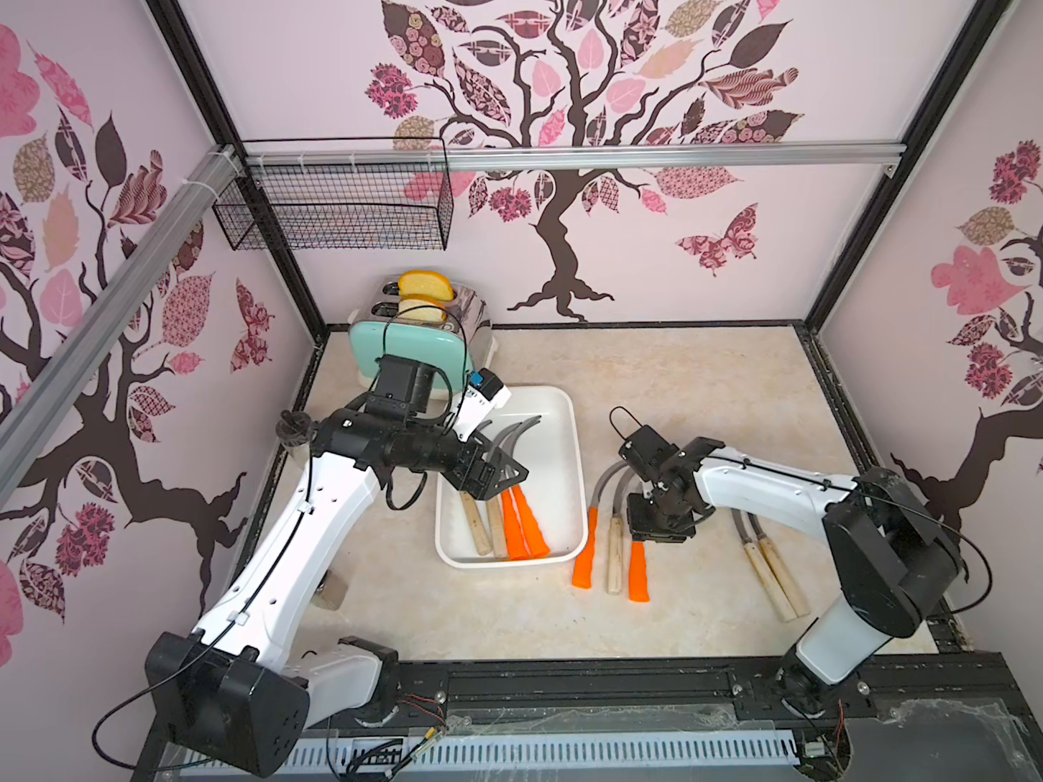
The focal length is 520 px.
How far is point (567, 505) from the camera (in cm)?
94.7
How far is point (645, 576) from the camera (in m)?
0.87
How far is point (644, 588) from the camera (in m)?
0.85
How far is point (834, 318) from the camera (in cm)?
122.8
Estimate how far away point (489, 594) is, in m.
0.85
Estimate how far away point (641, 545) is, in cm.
88.8
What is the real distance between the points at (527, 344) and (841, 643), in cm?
82.1
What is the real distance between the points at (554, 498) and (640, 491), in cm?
15.9
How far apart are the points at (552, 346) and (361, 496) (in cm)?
76.0
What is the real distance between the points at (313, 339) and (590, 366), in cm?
67.3
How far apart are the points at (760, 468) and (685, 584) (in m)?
0.37
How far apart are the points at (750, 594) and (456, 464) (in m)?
0.55
